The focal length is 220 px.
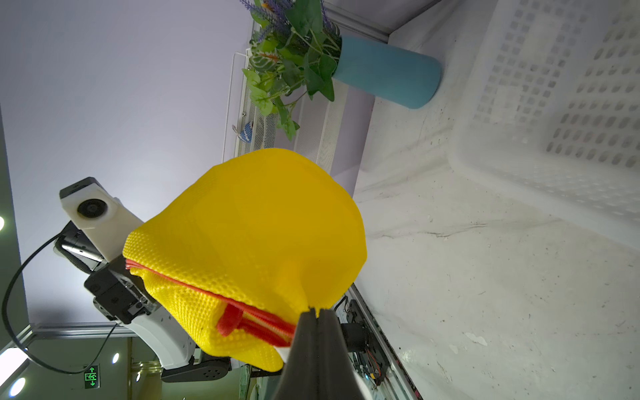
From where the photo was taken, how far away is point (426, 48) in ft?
1.679

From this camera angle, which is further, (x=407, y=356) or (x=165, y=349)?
(x=407, y=356)

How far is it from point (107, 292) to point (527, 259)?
19.76 inches

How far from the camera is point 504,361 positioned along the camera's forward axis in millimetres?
297

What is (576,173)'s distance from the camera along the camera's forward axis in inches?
9.85

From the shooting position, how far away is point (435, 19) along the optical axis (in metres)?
0.492

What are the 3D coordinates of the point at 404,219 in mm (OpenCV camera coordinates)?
(204, 52, 519)

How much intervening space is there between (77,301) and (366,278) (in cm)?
90.7

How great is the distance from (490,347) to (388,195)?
0.344m

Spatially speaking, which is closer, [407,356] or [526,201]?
[526,201]

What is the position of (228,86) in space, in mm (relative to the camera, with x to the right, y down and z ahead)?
(-246, -284, 629)

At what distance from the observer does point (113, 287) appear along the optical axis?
0.245 meters

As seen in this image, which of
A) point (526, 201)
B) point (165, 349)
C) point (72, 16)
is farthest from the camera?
point (72, 16)

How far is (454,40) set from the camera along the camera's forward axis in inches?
17.17

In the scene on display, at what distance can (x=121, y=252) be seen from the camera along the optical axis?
25.6 centimetres

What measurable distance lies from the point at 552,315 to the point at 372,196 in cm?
43.7

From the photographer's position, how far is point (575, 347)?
23.8cm

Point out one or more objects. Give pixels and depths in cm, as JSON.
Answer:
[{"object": "blue vase", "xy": [384, 74], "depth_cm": 43.2}]
